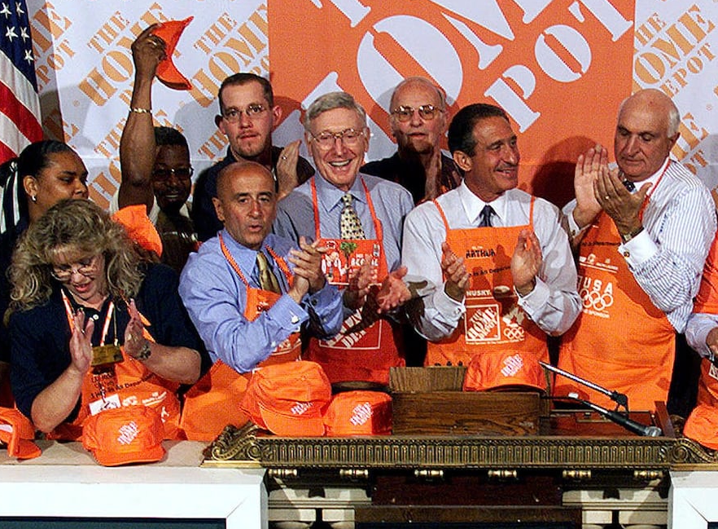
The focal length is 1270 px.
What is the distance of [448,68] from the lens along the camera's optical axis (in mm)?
5992

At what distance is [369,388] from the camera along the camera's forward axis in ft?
14.3

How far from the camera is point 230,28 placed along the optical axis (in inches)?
237

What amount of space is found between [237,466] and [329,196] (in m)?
1.47

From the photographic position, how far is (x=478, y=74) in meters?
5.98

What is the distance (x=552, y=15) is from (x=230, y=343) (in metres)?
2.54

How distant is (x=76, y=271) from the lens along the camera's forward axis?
13.9 feet

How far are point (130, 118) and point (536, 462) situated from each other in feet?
8.56

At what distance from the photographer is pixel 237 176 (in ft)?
14.6

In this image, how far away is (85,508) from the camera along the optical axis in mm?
3855

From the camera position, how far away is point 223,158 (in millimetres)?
5932

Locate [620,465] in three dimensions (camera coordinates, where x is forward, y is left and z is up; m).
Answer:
(3.75, -0.79, -0.61)

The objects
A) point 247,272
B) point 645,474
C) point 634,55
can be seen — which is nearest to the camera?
point 645,474

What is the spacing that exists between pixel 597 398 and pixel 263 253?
4.33ft

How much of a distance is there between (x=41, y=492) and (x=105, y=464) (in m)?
0.27

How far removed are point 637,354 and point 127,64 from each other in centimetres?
280

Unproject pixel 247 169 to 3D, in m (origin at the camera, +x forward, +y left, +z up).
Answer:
(4.44, 0.38, 0.33)

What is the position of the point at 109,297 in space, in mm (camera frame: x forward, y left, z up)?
(4344, 832, -114)

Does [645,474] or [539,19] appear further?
[539,19]

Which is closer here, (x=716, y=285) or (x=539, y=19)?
(x=716, y=285)

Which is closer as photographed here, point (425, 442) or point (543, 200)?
point (425, 442)

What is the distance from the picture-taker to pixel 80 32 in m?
6.08

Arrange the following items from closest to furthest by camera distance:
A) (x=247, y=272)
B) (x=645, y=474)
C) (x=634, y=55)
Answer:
1. (x=645, y=474)
2. (x=247, y=272)
3. (x=634, y=55)
